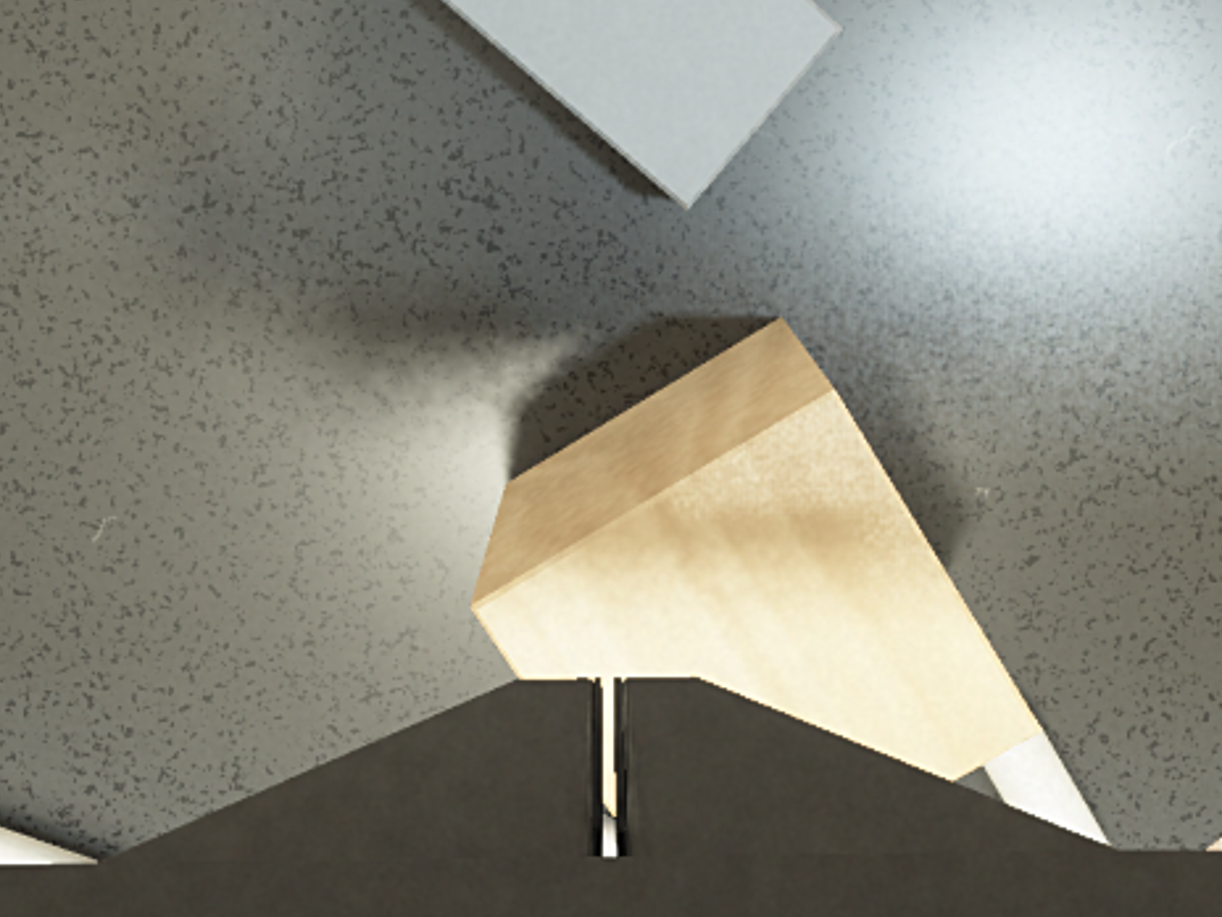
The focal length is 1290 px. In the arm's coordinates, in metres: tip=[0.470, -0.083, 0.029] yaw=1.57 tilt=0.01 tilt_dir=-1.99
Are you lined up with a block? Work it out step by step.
Block: at (746, 567)
Going straight down, the gripper lands at: (610, 579)
Offset right in the picture ≈ 0.015 m
Offset up in the picture ≈ 0.001 m
Picture right, in the arm's axes = (cos(yaw), sin(yaw)) = (cos(1.57), sin(1.57)) = (0.001, 1.000)
Picture up, in the arm's axes = (-sin(yaw), cos(yaw)) = (-1.000, 0.001)
Move = offset right * picture right + offset up * picture up = 0.015 * (0.001, 1.000) + 0.001 * (-1.000, 0.001) = (-0.001, 0.015) m
Target = tip + move = (0.470, -0.083) + (-0.001, 0.015) = (0.469, -0.068) m
Length of the move = sqrt((-0.001)^2 + 0.015^2) = 0.015 m
Lined up (within 0.02 m)? 0.015 < 0.02, so yes
